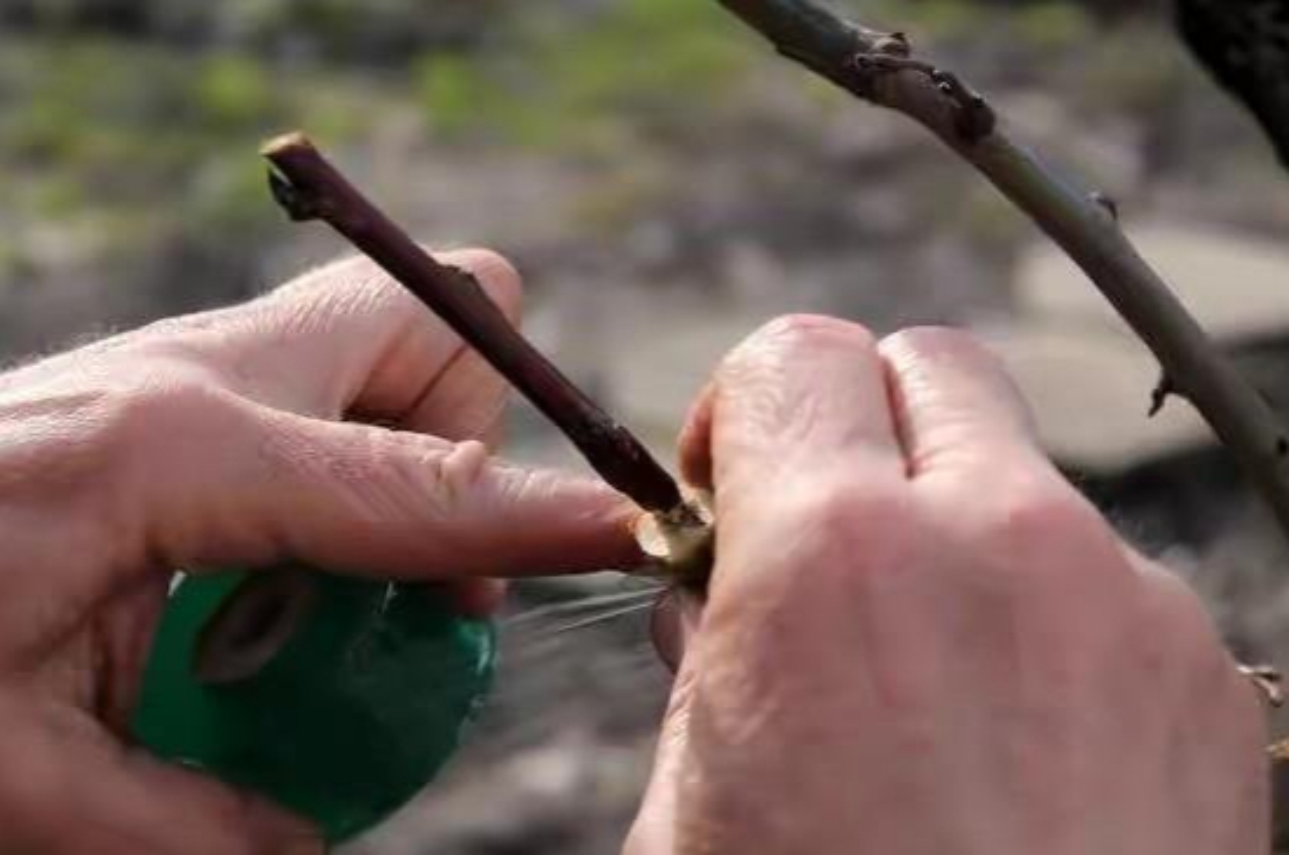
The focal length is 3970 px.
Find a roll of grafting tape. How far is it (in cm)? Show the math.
Location: (312, 689)
Edge pixels: (144, 680), (481, 699)
Apparent span = √((481 − 144)² + (699 − 680)²) = 338 px
Real span ≈ 5.1 cm
Depth = focal length × real span / apparent span = 3970 × 5.1 / 338 = 59.9 cm
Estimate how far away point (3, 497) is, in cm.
58.3
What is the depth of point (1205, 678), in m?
0.519
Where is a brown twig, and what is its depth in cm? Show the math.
Location: (469, 317)
Edge pixels: (268, 144), (685, 514)
Apparent span = √((685 − 268)² + (514 − 144)²) = 557 px
Real span ≈ 7.7 cm
Depth = focal length × real span / apparent span = 3970 × 7.7 / 557 = 54.9 cm
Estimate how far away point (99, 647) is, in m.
0.585
